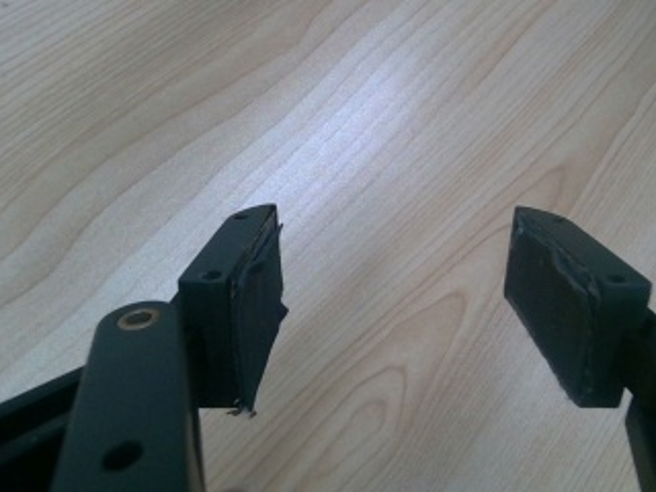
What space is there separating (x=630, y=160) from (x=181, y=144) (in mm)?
198

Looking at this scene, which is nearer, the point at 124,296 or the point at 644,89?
the point at 124,296

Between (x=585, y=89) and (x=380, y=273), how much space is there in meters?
0.141

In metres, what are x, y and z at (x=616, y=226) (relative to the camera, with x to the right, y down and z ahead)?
(0.126, -0.009, 0.184)

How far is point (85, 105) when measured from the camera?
17.6 centimetres

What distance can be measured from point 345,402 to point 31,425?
0.333 ft

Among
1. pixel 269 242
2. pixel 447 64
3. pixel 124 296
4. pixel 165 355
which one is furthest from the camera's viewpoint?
pixel 447 64

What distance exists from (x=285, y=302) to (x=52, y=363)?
75 mm

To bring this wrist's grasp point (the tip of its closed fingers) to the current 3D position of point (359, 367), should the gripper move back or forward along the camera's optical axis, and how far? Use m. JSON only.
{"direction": "forward", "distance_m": 0.046}

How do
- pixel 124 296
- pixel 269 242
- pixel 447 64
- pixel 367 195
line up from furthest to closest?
1. pixel 447 64
2. pixel 367 195
3. pixel 124 296
4. pixel 269 242

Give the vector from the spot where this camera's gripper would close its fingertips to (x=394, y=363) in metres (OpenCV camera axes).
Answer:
(0.004, 0.040, 0.048)

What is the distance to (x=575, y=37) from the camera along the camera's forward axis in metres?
0.215

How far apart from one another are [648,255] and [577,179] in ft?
0.147

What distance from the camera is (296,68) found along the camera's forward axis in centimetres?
19.1

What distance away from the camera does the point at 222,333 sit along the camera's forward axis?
77mm

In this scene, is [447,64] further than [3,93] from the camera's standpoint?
Yes

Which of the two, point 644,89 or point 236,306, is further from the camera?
point 644,89

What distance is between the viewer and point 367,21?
0.666 feet

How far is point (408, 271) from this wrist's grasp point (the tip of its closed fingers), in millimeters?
60

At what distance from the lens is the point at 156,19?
0.191 metres

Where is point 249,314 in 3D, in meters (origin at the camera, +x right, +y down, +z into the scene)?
(-0.014, 0.013, 0.085)

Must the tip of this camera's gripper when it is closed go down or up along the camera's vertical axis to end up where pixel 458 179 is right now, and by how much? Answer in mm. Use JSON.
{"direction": "up", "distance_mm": 30}

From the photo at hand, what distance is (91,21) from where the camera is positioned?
0.188 m

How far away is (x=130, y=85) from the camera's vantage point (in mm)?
181

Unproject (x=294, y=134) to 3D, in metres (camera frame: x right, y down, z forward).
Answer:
(-0.013, -0.045, 0.181)

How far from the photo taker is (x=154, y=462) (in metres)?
0.050

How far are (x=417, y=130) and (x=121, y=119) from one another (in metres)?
0.117
